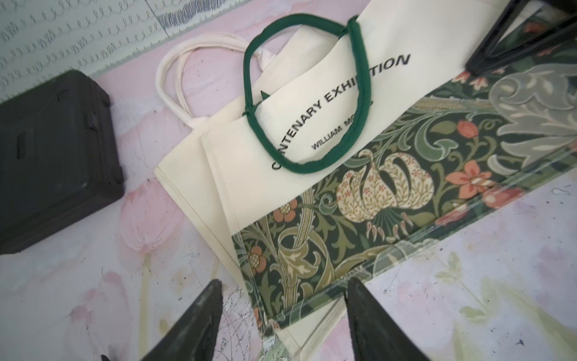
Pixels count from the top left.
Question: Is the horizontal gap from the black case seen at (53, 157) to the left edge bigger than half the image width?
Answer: no

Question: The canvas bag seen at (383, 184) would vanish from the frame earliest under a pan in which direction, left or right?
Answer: left

